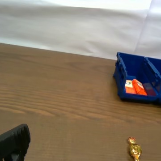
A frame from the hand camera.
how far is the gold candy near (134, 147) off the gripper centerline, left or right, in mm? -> right: 63
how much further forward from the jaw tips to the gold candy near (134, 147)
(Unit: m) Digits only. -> 0.118
